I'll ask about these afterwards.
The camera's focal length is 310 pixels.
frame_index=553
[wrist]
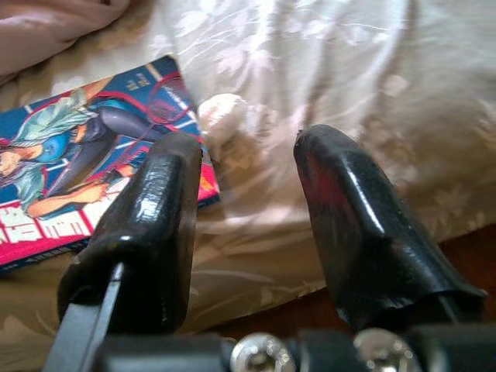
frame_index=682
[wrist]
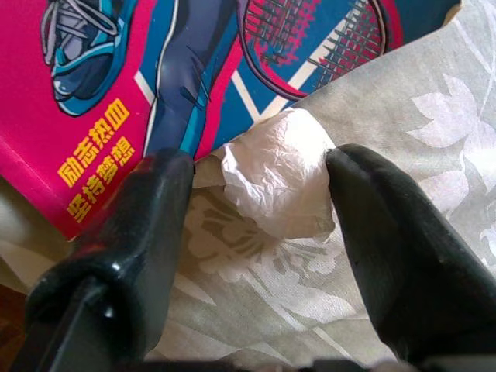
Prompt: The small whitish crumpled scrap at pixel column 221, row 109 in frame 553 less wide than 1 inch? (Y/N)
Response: N

